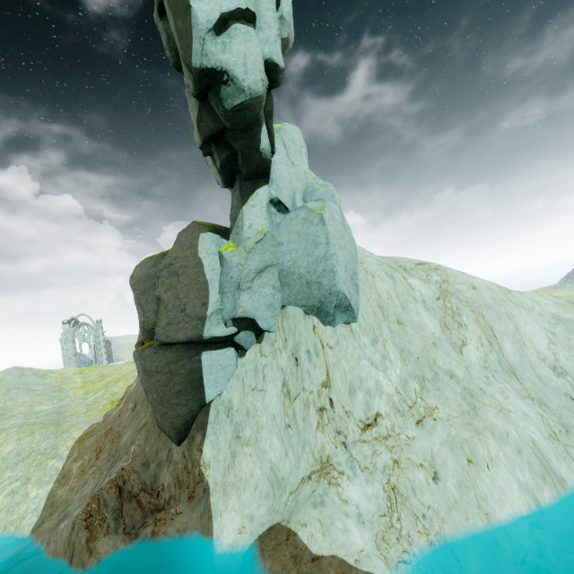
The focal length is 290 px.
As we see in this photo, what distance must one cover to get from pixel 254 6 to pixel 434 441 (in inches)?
742

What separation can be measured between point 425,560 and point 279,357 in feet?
29.3

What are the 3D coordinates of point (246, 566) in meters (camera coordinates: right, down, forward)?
(-1.50, 10.25, 10.53)

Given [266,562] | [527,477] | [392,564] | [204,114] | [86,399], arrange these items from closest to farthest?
[392,564], [266,562], [527,477], [204,114], [86,399]

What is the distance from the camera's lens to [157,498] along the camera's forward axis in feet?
45.5

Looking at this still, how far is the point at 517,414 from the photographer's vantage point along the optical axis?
1221 centimetres

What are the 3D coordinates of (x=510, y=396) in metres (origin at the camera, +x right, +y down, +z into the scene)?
(10.03, 4.92, 12.86)

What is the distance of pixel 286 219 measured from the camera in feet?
48.6

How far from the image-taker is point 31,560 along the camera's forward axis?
13.4 m

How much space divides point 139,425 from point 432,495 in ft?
51.5

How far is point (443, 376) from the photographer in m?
13.2

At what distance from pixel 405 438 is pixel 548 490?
5.14 m

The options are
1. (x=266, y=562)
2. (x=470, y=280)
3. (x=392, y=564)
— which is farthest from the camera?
(x=470, y=280)

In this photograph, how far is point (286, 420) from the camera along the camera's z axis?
13.5 metres

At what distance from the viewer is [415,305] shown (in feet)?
50.1

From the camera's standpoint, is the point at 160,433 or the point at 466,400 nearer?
the point at 466,400

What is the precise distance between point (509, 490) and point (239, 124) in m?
18.1

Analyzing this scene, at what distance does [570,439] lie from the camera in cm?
1203

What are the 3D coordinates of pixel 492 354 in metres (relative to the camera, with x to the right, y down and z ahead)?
(10.10, 3.32, 14.08)

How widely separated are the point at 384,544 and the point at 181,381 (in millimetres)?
10775

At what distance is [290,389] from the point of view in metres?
13.9

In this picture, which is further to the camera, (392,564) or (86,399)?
(86,399)

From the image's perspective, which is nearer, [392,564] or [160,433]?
[392,564]
